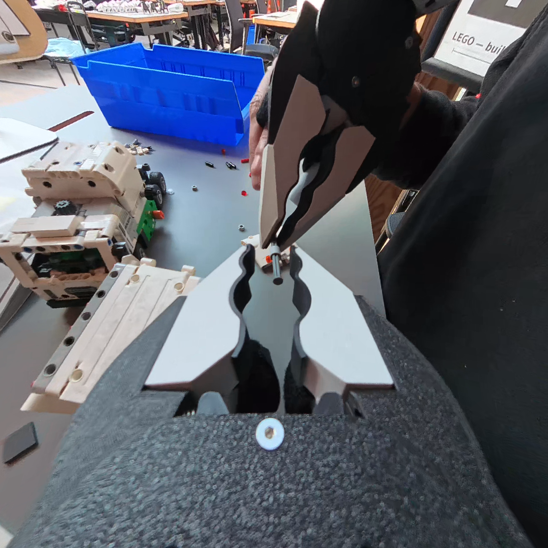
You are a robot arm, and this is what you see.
Compare the depth of point <125, 84> and the dark grey tabletop at <207, 225>; which is closer to the camera?
Answer: the dark grey tabletop at <207, 225>
From the viewpoint of this shot, is point <521, 362> under 20 cm away?
Answer: yes
Okay, how far behind point <168, 294> does point <40, 41> sit in cm?
Answer: 19.0 cm
Find the distance between point <493, 348> and the camera. I need it in cm.
Answer: 13.0 cm
Is point <195, 380> further back in the scene than point <22, 366>?
Answer: no
